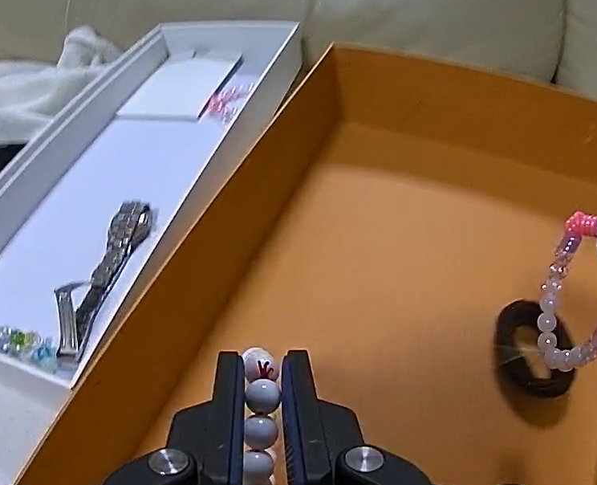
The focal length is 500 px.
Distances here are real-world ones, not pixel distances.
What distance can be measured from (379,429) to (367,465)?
12.1 cm

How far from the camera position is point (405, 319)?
225 mm

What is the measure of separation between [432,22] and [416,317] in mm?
282

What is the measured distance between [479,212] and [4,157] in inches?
13.18

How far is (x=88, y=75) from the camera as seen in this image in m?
0.377

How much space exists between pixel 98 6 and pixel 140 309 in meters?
0.414

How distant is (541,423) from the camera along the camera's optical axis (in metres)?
0.185

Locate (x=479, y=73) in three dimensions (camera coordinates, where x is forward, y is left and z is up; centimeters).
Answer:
(27.0, -11.0, 10.0)

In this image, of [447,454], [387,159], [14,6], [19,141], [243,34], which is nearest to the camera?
[447,454]

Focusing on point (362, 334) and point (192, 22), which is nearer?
point (362, 334)

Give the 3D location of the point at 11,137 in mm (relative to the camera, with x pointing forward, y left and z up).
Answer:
(348, 233, 86)

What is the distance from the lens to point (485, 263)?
9.62 inches

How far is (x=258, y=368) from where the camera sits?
0.126 metres

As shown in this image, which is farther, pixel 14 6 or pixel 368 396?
pixel 14 6

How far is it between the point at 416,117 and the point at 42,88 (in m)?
0.313

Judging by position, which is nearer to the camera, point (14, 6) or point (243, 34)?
point (243, 34)

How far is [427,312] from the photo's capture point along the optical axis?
0.744ft

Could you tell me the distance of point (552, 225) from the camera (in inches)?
10.23

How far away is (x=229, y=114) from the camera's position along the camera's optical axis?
1.155 feet

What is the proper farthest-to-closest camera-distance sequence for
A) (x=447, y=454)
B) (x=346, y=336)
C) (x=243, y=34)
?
1. (x=243, y=34)
2. (x=346, y=336)
3. (x=447, y=454)

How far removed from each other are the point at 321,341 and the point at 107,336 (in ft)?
0.314

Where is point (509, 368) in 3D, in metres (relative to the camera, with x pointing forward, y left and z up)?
(0.194, -0.092, -0.053)

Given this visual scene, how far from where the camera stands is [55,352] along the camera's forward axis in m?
0.213
